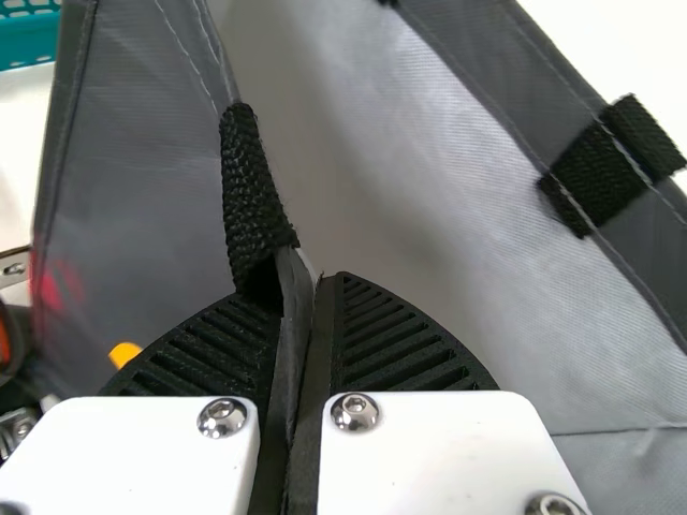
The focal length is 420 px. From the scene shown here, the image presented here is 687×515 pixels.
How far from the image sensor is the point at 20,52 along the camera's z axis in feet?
1.61

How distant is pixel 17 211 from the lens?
441 millimetres

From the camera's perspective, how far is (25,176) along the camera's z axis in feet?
1.50

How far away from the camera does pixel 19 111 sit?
0.48m

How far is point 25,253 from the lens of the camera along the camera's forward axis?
0.42m

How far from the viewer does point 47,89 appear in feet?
1.65

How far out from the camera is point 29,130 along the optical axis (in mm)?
478
